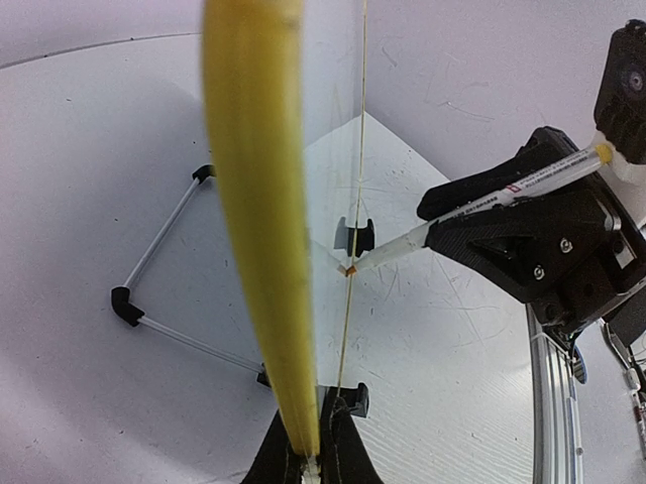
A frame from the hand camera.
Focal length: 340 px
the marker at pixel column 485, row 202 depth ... 13 cm
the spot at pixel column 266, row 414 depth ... 19 cm
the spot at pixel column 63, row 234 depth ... 19 cm
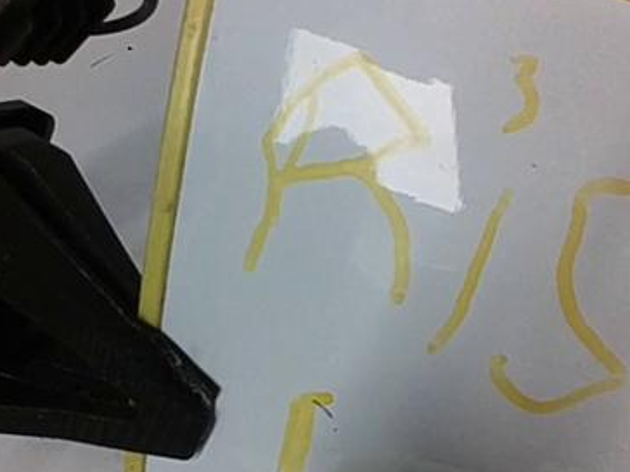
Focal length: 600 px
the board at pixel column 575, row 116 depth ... 9 cm
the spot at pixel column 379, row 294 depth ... 11 cm
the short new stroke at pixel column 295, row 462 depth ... 12 cm
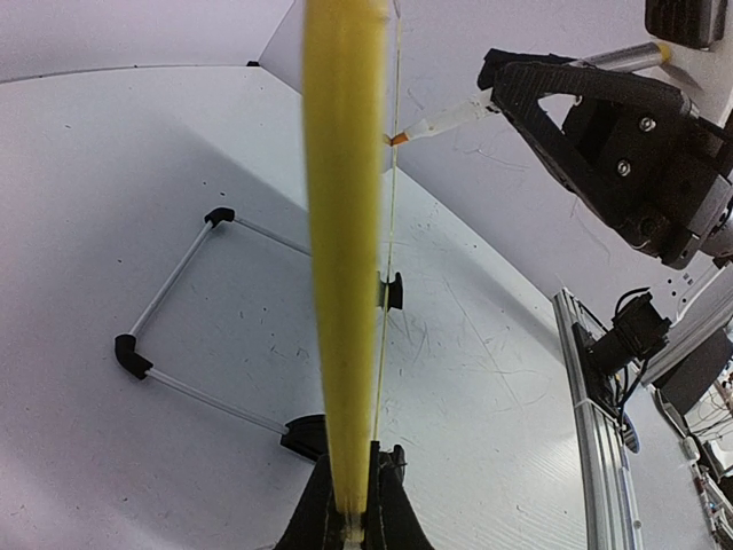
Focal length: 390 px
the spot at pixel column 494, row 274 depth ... 58 cm
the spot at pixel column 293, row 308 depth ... 29 cm
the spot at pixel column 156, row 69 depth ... 44 cm
